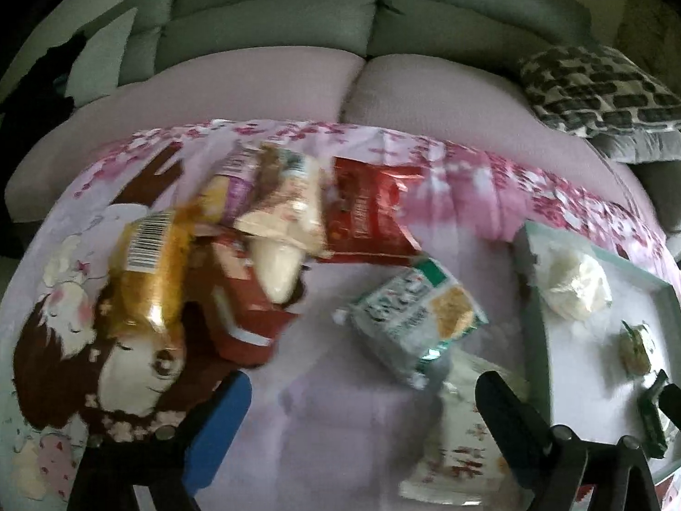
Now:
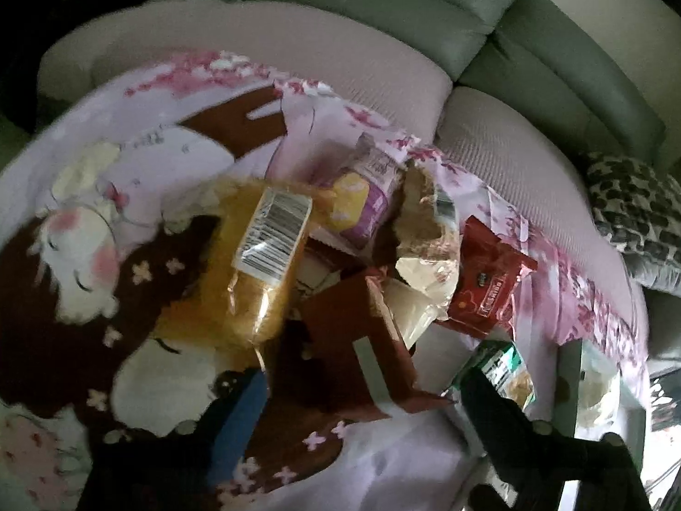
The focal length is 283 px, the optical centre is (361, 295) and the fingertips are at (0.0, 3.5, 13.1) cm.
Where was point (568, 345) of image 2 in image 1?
[517, 237]
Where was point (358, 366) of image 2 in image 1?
[217, 310]
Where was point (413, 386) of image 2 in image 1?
[252, 308]
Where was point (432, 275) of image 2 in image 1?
[280, 220]
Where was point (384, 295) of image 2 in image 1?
[241, 252]
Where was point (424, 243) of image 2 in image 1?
[266, 198]
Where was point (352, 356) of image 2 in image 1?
[213, 304]
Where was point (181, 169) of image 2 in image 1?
[117, 231]
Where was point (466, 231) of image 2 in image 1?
[337, 173]
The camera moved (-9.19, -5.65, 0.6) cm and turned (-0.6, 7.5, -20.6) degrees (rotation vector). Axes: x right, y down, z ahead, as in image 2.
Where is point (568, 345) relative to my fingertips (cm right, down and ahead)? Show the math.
Match in image 1: (517, 237)
Lens distortion: too large to triangulate
Estimated depth ≈ 22.5 cm
Right of the camera ≈ 20.8 cm
Down from the camera ≈ 5.0 cm
Offset = (right, down, depth) − fingertips = (20.8, 5.0, 22.5) − (0.0, 3.5, 13.1) = (20.8, 1.5, 9.4) cm
Between the fingers? no
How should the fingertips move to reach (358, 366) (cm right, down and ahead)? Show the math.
Match in image 1: (217, 310)
Lens distortion: too large to triangulate
Estimated depth ≈ 12.3 cm
Right of the camera = (x − centre x) × depth / focal length = (358 − 361) × 12.3 / 283 = -0.1 cm
Down from the camera = (y − centre y) × depth / focal length = (366 − 295) × 12.3 / 283 = 3.1 cm
Offset = (right, down, depth) − fingertips = (-0.1, 3.1, 12.3) − (0.0, 3.5, 13.1) = (-0.1, -0.4, -0.8) cm
Between the fingers? yes
